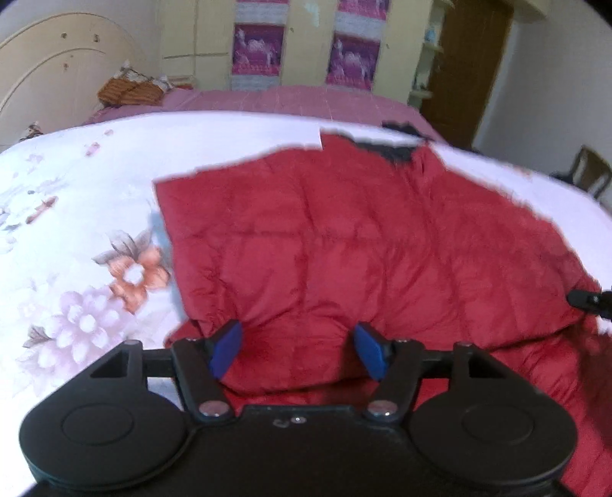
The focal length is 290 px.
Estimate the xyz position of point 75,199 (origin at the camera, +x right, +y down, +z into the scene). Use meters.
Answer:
(-0.245, -0.062, 0.232)

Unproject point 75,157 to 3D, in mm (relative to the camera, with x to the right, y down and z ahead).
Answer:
(-324, -142, 292)

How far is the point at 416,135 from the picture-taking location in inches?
41.05

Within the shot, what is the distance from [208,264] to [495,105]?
3.61m

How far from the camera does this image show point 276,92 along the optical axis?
4.896ft

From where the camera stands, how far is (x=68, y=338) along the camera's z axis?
0.448 ft

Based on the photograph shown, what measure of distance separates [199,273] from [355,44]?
2.39 m

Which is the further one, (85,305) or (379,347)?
(85,305)

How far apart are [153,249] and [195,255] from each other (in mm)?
59

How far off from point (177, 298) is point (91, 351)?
0.07m

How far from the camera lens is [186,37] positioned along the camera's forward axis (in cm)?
163.2

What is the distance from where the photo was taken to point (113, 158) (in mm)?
294

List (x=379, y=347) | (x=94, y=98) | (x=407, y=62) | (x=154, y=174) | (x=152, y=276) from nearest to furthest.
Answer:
(x=379, y=347) → (x=152, y=276) → (x=154, y=174) → (x=94, y=98) → (x=407, y=62)

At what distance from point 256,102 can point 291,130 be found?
1234 millimetres

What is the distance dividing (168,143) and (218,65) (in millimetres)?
2124

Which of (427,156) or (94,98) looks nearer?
(427,156)

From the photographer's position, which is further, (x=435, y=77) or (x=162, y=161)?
(x=435, y=77)

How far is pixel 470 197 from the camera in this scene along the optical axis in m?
0.32

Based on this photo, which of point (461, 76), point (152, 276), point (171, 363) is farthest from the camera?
point (461, 76)

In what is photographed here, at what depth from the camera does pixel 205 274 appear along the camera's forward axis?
17.9 cm

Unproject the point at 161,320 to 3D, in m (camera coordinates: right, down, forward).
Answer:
(-0.094, 0.042, 0.172)

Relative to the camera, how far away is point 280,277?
0.597ft

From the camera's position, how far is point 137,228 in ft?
0.72
